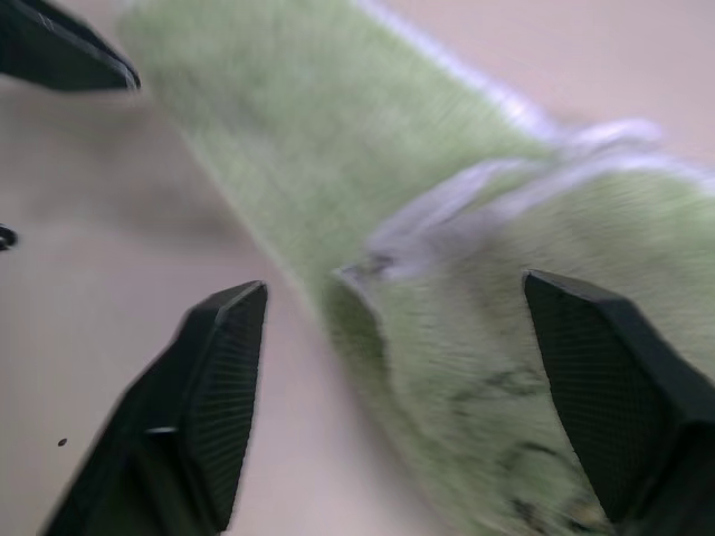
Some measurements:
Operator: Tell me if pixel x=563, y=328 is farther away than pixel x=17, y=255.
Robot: no
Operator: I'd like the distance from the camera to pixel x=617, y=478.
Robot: 69mm
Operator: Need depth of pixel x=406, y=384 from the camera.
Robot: 123mm
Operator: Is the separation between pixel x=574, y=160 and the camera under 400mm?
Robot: yes
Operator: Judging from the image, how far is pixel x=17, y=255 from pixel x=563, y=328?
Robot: 196mm
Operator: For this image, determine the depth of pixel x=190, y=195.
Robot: 179mm
